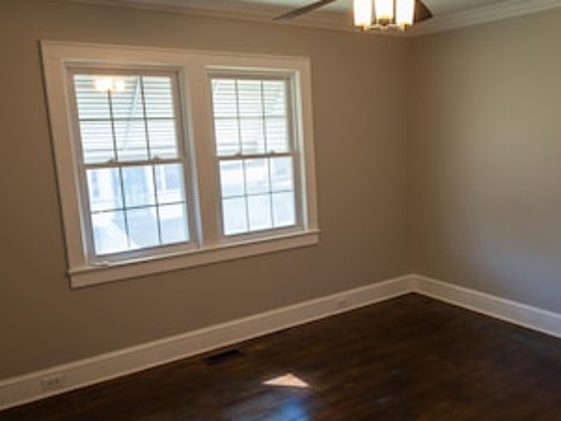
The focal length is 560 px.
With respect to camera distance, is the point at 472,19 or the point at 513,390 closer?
the point at 513,390

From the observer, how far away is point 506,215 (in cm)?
447

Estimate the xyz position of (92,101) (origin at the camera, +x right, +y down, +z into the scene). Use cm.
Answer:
(-120, -71, 391)

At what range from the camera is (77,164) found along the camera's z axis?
3847 millimetres

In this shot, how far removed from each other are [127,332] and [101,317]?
0.22 meters

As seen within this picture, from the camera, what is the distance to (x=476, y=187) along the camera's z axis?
4714mm

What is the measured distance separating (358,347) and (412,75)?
2606mm

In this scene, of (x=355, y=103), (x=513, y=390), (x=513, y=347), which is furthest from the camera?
(x=355, y=103)

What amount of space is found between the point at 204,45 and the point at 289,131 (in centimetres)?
99

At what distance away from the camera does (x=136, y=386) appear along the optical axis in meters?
3.86

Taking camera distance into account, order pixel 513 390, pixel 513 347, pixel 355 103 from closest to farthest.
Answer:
pixel 513 390
pixel 513 347
pixel 355 103

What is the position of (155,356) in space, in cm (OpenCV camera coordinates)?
(-87, 106, 417)

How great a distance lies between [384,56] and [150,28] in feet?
6.95

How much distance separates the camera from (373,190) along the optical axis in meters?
5.16

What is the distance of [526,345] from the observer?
13.1 feet

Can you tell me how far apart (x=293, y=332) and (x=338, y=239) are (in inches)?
36.9

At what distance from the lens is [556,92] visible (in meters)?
3.94

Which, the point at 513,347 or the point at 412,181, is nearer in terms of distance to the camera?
the point at 513,347

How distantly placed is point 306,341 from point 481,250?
1742mm

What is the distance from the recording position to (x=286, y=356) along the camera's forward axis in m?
4.16

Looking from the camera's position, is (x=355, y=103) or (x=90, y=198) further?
(x=355, y=103)

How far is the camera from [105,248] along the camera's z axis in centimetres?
403

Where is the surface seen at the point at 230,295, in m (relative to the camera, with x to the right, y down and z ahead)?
(-0.37, 0.67, 4.49)
